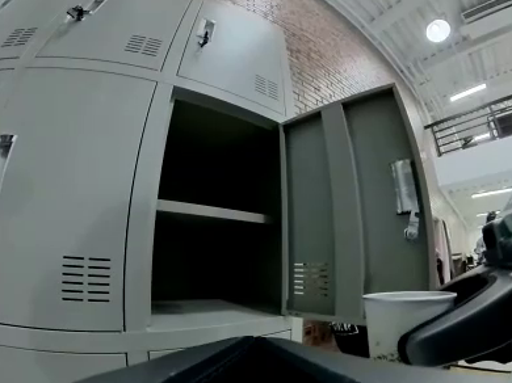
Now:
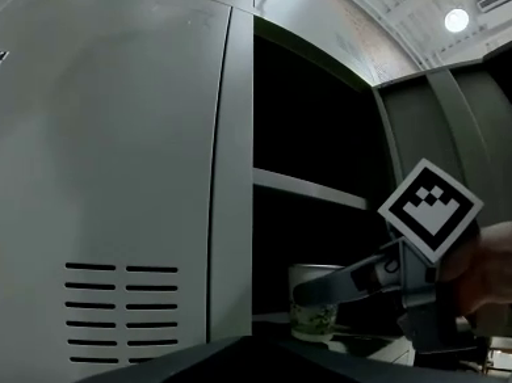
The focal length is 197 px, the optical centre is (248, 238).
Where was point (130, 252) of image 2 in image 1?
[89, 251]
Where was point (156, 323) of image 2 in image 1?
[100, 283]
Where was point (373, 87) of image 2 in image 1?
[280, 123]
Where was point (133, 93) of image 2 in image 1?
[89, 174]
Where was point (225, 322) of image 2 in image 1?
[131, 283]
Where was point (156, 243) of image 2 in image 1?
[101, 249]
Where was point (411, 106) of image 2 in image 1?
[306, 138]
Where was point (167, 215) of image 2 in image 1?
[105, 237]
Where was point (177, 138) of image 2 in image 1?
[110, 199]
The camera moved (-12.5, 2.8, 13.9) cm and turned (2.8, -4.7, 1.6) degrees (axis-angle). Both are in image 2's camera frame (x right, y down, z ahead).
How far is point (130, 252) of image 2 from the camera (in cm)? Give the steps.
Match in image 1: (89, 251)
Lens distortion: too large to triangulate
Depth by eye ≈ 9.5 cm
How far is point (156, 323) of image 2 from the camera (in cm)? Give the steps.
Match in image 1: (100, 283)
Lens distortion: too large to triangulate
Depth by eye ≈ 9.5 cm
